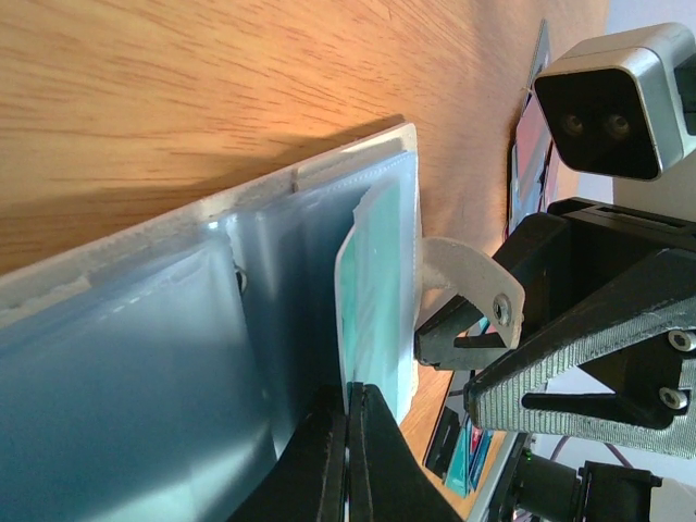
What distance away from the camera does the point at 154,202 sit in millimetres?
64

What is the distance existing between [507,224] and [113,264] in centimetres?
25.3

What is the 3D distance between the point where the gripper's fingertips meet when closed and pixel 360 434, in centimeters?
2.4

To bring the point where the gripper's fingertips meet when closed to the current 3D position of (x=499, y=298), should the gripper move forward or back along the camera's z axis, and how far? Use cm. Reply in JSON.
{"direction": "forward", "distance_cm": 3.3}

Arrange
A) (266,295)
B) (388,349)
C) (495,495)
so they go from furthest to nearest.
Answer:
(495,495), (388,349), (266,295)

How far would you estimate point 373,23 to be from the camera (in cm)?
10.5

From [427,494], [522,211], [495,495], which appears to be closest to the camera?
[427,494]

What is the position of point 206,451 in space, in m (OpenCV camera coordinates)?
(-0.022, 0.030, 0.066)

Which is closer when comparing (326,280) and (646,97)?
(326,280)

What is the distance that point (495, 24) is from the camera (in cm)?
18.5

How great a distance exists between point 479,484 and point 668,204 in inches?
11.42

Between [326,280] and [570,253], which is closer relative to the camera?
[326,280]

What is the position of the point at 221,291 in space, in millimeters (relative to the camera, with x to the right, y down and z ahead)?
(-18, 5, 63)

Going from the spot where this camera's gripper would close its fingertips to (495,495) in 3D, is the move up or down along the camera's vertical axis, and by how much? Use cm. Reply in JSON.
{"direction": "down", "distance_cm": 20.4}

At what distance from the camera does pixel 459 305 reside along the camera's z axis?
0.515 feet

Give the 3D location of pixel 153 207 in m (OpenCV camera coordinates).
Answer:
(-0.029, -0.008, 0.064)

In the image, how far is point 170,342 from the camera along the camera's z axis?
57mm

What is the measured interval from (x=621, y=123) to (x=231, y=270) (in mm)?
135

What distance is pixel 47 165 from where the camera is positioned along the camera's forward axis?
2.01 inches

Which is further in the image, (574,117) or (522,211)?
(522,211)

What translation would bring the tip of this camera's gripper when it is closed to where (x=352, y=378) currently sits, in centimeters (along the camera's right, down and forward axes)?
(0.1, -0.6, 0.2)

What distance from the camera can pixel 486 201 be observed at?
222 mm

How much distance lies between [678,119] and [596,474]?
0.47m

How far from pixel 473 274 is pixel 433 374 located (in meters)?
0.08

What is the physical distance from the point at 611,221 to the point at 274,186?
0.455ft

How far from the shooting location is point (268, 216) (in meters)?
0.07

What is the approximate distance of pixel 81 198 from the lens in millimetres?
55
